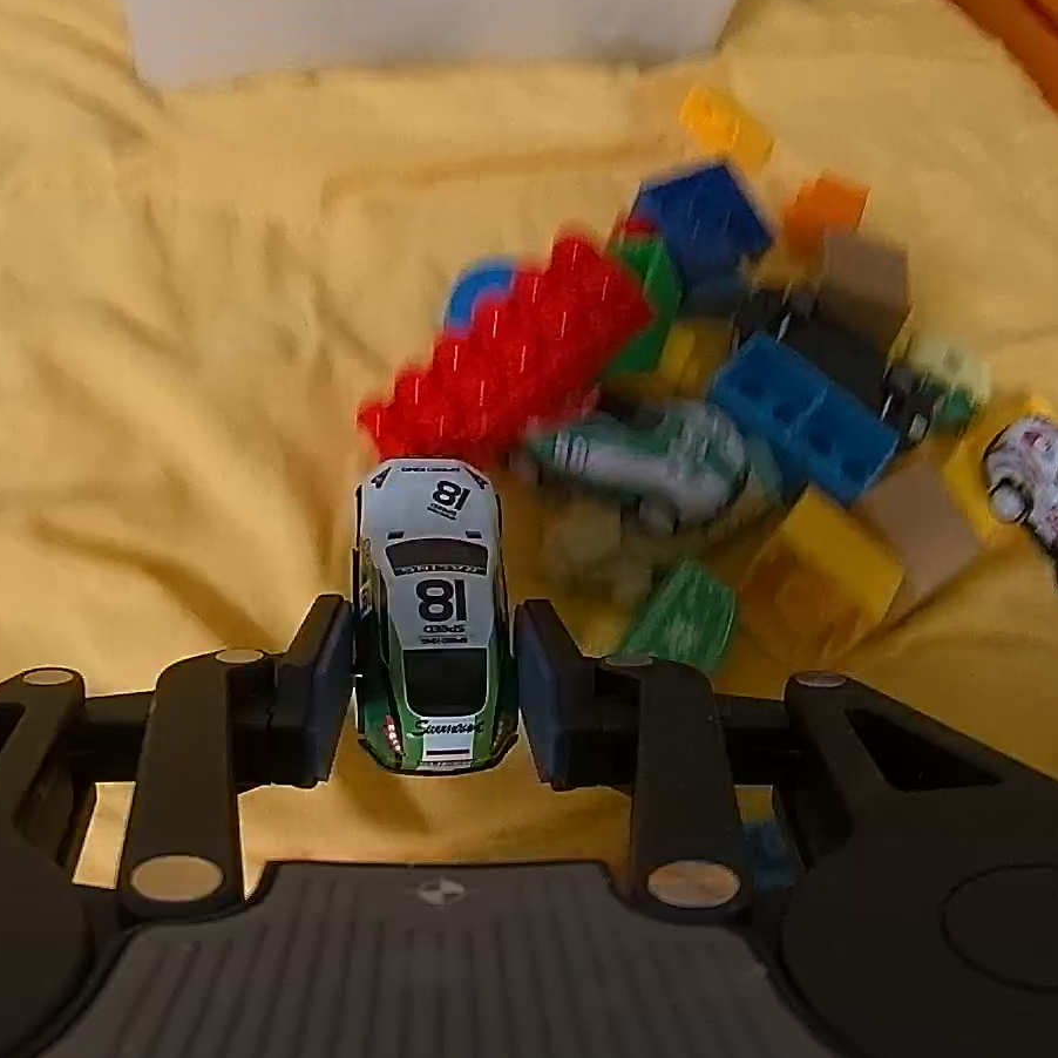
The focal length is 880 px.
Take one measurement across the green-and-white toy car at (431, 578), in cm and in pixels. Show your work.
Physical span ≈ 5.4 cm
Edge pixels: (426, 458), (440, 776)
Apparent span = √((440 - 426)² + (776 - 458)²) = 318 px
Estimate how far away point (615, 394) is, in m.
0.198
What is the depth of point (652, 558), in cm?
18.3
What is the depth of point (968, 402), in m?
0.216
